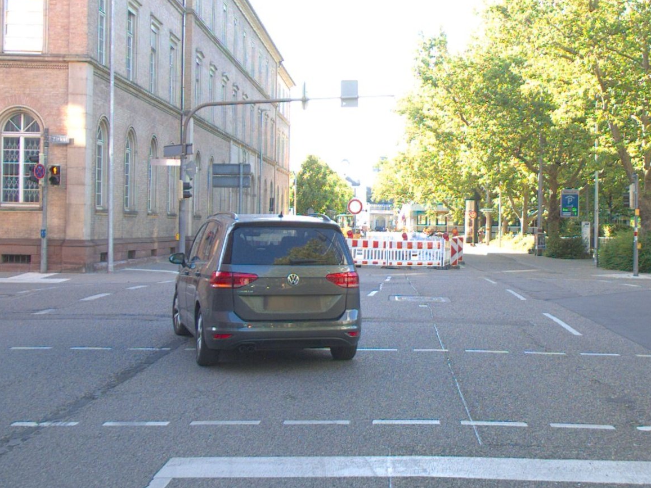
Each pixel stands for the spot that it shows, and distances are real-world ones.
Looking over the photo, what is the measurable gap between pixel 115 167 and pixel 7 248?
3.75 meters

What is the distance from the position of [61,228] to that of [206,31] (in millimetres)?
17770

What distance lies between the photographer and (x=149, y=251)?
112ft

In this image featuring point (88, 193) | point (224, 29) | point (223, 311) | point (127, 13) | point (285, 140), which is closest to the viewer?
point (223, 311)

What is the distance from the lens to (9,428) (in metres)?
7.24

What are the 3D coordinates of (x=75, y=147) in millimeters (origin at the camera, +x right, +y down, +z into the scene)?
(-7219, -2693, 27163)

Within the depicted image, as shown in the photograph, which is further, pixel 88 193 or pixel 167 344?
pixel 88 193

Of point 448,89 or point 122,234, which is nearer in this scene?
point 122,234

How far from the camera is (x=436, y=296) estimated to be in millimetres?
19357

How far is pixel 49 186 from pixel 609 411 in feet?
73.2

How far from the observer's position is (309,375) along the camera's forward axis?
931 centimetres

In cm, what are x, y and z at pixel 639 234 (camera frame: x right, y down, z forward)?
(1112, -33, 3137)

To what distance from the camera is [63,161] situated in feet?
89.5

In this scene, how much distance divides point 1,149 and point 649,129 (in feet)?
75.9

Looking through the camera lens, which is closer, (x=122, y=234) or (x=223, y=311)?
(x=223, y=311)

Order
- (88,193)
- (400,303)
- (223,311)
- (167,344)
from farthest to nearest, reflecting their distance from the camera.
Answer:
(88,193) > (400,303) > (167,344) > (223,311)

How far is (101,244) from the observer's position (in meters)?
28.6

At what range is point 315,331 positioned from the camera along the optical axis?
9249mm

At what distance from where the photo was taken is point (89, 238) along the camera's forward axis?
27.4 m

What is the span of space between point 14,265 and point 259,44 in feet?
117

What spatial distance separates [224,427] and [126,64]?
84.5 feet

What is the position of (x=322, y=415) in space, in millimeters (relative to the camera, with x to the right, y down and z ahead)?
(-24, 1317, 7375)

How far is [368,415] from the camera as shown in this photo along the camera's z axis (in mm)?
7351
